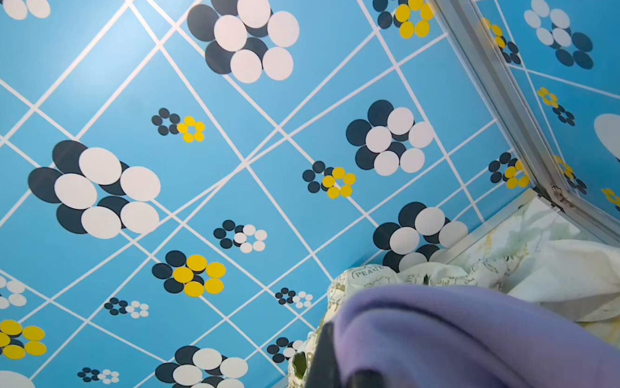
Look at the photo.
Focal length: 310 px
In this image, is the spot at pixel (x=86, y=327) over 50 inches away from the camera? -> no
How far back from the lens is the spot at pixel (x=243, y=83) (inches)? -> Depth: 16.9 inches.
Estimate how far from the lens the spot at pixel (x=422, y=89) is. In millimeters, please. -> 438 millimeters.
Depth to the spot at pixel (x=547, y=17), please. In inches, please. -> The depth is 10.7 inches.
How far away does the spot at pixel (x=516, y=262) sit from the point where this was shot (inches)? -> Somewhere near 17.5 inches.
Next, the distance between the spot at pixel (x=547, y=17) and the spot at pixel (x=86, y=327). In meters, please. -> 0.806 meters
